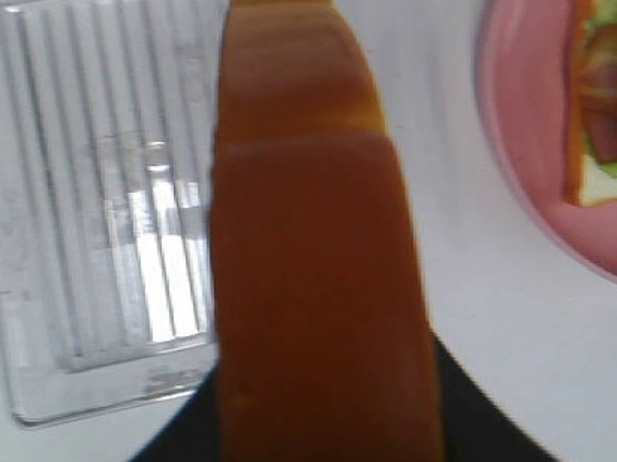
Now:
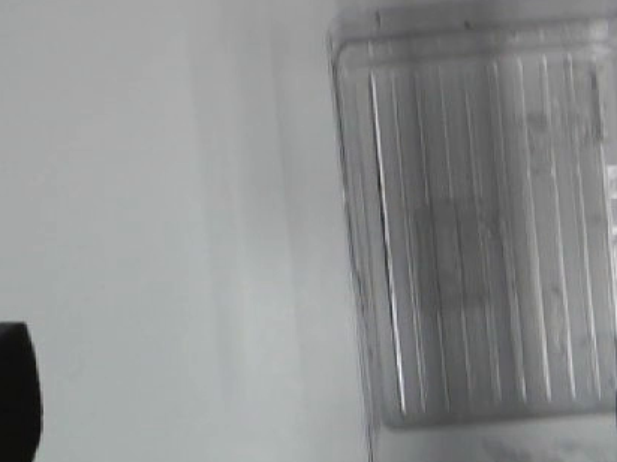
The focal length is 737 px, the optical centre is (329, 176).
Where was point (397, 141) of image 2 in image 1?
[50, 78]
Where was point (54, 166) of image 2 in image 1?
out of view
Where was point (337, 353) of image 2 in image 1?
[6, 300]
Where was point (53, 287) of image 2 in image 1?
out of view
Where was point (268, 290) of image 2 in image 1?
out of view
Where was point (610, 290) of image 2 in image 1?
hidden
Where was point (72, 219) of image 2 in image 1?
out of view
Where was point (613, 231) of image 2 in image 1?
hidden
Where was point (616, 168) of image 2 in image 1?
hidden
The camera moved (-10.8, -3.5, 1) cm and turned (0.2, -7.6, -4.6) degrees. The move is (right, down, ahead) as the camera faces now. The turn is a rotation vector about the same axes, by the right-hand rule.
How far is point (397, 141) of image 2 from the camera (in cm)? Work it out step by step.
In image 1: (50, 78)
Lens distortion: small
Without the rotation = (50, 78) rotated by (-0.2, 7.6, 4.6) degrees = (165, 67)
Shift in x = 165 - 397 = -232 px
Pixels from centre = 165 - 329 = -164 px
Depth = (focal length * move right - pixels from centre * move ahead) / shift = (737 * (-10.8) - (-164) * 1) / (-232) = (-7959.6 - (-164)) / (-232) = -7795.6 / (-232) = 33.6 cm
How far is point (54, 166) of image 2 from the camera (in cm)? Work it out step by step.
In image 1: out of view, so can't triangulate
Depth by eye ~ 34.3 cm
